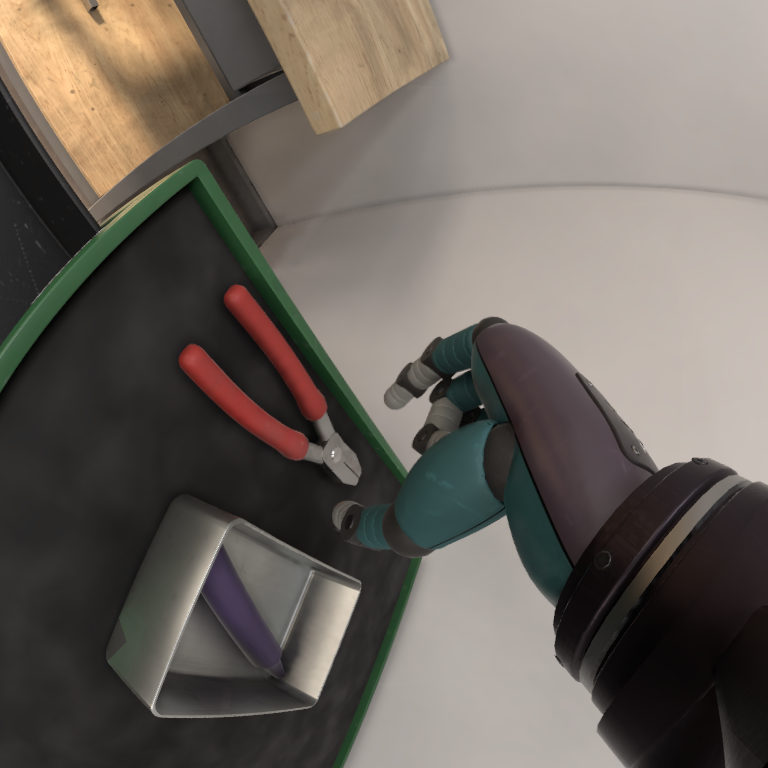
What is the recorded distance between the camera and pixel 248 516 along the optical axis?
0.204 metres

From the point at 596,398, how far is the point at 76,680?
23.8 cm

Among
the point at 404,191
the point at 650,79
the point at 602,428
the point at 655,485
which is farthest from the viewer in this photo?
the point at 404,191

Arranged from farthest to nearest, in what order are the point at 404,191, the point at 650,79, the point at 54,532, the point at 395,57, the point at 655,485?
the point at 404,191
the point at 650,79
the point at 395,57
the point at 54,532
the point at 655,485

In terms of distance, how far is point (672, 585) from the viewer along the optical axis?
4.1 cm

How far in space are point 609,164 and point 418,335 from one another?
0.725 metres

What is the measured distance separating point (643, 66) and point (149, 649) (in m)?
1.168

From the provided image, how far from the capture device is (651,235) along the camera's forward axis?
64.7cm

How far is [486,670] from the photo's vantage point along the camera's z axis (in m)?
0.331

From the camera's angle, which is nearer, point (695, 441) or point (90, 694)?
point (90, 694)

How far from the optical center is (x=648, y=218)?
68.4 cm

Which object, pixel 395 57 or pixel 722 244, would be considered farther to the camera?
pixel 722 244

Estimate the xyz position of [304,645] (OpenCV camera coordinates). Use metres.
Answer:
(-0.055, 0.182, 0.218)

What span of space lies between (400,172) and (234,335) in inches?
40.77

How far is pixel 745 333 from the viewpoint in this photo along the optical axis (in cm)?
43.5

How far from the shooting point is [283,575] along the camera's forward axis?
0.748ft

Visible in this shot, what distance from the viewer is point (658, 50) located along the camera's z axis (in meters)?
0.461

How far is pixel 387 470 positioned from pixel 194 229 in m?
0.275

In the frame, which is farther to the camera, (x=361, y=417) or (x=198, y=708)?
(x=361, y=417)

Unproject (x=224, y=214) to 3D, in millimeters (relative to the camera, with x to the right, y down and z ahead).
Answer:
(-79, -84, 164)

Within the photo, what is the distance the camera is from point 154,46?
1.962 feet

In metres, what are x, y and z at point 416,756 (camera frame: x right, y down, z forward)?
(0.037, 0.422, 0.283)

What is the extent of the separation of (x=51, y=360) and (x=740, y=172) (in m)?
1.291
